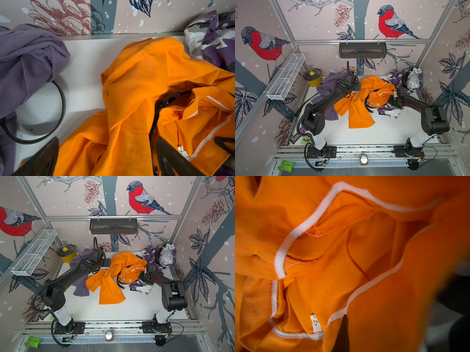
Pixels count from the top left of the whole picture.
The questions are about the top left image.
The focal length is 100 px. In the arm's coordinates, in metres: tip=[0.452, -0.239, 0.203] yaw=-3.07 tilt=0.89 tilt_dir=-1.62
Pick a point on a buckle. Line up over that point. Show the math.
Buckle: at (170, 97)
Going straight down, the gripper lands at: (96, 135)
Gap right in the picture ≈ 0.178 m
Gap up in the picture ≈ 0.079 m
Picture right, in the arm's axes = (cos(yaw), sin(yaw)) = (cos(-3.07), sin(-3.07)) = (-0.997, -0.072)
Picture up, in the arm's axes = (-sin(yaw), cos(yaw)) = (0.072, -0.997)
Move = gap right × picture right + gap up × picture up = 0.178 × (-0.997, -0.072) + 0.079 × (0.072, -0.997) = (-0.172, -0.092) m
New position = tip + move = (0.452, -0.239) + (-0.172, -0.092) = (0.280, -0.331) m
Length of the move = √((-0.172)² + (-0.092)²) = 0.195 m
Lined up to begin with (within 0.02 m)? 0.195 ≥ 0.02, so no
